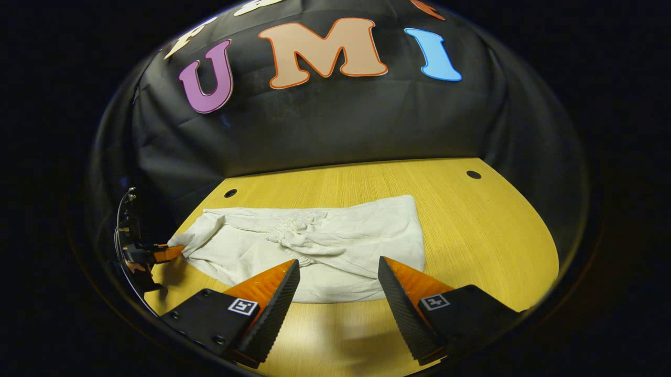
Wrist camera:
The vector from the point at 368,95 to the trousers seen at 325,246 has a length of 49.0 cm.
The point at 372,280 is at a depth of 20.8 cm.
The estimated depth of the point at 215,169 from the camera is 59.9 cm.
Depth-wise, the point at 306,74 exceeds the trousers seen at 325,246 by 12.8 cm.
The point at 368,95 lies at roughly 43.4 cm from the camera.
